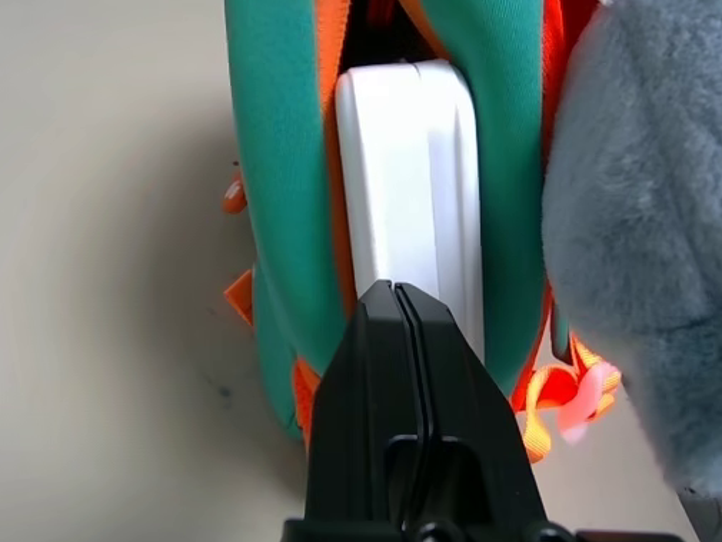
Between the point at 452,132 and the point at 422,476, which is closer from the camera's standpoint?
the point at 422,476

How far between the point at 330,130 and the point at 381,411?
0.08m

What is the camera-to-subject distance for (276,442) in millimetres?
270

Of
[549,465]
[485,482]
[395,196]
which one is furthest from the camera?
[549,465]

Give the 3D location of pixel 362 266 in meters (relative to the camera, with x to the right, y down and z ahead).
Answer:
(0.000, -0.001, 0.138)

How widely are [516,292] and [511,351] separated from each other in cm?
1.9

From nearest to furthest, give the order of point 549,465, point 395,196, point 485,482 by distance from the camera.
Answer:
point 485,482 < point 395,196 < point 549,465

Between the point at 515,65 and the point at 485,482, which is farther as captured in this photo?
the point at 515,65

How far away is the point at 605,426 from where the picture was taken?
317mm

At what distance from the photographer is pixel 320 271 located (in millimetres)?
145

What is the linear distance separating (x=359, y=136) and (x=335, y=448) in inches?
2.87

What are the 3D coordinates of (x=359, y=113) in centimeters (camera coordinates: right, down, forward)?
(0.0, -3.6, 13.0)

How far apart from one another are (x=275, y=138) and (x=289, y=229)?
2.4 cm

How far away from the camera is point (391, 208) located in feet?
0.44

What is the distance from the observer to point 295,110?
0.14 meters

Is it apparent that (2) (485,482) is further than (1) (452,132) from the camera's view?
No

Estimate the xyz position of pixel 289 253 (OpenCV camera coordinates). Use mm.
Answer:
(-18, -4, 145)

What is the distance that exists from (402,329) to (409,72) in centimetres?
6.3

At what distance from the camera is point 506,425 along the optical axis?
91 mm

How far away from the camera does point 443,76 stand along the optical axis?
0.454 feet

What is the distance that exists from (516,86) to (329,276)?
68mm

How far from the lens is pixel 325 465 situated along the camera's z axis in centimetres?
8.3

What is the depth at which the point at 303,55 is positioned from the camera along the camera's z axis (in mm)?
141
